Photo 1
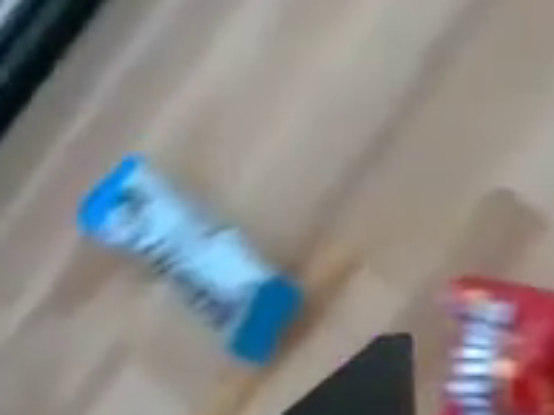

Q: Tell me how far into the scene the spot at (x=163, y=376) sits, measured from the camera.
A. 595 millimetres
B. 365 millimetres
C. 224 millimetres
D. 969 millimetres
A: B.
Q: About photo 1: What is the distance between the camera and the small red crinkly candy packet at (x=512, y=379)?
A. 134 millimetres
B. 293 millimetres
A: B.
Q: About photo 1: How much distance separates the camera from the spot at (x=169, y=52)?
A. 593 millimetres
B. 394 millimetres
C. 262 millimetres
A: B.
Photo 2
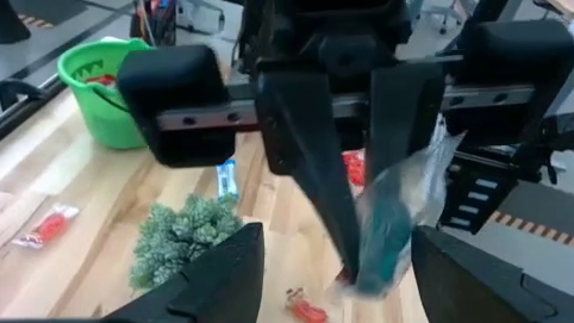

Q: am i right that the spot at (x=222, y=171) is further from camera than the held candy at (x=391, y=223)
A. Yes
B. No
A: A.
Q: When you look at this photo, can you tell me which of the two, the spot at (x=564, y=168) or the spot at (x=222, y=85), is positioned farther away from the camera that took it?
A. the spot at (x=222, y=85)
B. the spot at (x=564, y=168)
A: B.
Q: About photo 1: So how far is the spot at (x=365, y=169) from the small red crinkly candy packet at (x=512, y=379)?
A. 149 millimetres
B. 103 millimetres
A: B.
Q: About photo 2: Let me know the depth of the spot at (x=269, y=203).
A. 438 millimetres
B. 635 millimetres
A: B.
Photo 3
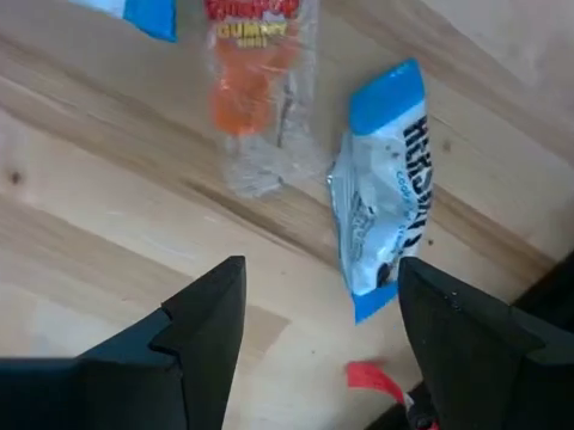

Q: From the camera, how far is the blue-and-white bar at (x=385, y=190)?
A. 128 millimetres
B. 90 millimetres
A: A.
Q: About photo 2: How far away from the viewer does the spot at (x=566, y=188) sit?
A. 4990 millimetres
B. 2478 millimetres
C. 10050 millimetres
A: B.
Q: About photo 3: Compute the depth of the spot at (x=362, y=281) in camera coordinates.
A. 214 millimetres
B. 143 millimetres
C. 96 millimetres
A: B.
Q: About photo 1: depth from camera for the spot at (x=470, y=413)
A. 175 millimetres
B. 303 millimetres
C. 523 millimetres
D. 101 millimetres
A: B.
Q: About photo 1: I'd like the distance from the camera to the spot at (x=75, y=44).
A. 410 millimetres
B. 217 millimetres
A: A.
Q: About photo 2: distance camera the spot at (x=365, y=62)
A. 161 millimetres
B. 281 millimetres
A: A.
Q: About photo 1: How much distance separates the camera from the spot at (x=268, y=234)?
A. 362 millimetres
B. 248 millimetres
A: A.
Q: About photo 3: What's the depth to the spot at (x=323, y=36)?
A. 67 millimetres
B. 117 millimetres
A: B.
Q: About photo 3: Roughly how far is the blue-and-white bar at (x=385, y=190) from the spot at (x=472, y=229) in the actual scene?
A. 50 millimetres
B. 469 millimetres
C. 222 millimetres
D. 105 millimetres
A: A.
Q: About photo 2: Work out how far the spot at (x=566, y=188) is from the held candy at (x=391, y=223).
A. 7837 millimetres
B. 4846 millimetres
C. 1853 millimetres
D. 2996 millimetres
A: D.
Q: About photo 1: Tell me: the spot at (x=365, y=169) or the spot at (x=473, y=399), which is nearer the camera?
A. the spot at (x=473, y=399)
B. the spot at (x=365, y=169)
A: A.
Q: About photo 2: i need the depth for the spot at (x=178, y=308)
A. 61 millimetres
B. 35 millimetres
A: A.
